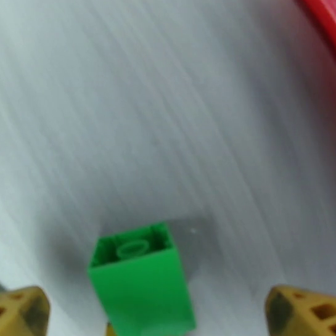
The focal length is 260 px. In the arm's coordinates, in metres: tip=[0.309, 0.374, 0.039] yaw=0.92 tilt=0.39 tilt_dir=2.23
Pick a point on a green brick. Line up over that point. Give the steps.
Green brick: pixel (141, 290)
Spot straight below the gripper: (166, 305)
Gap right in the image ≈ -0.009 m
Gap up in the image ≈ 0.010 m
Image right, in the arm's axes = (cos(yaw), sin(yaw)) = (cos(0.92), sin(0.92)) = (0.606, 0.796)
Image up, in the arm's axes = (-sin(yaw), cos(yaw)) = (-0.796, 0.606)
Move = gap right · image right + gap up · image up = -0.009 · (0.606, 0.796) + 0.010 · (-0.796, 0.606) = (-0.013, -0.001) m
Goal = tip + move = (0.309, 0.374) + (-0.013, -0.001) = (0.296, 0.373) m
Length of the move = √((-0.013)² + (-0.001)²) = 0.013 m
Lined up already (within 0.02 m)? 0.013 < 0.02, so yes
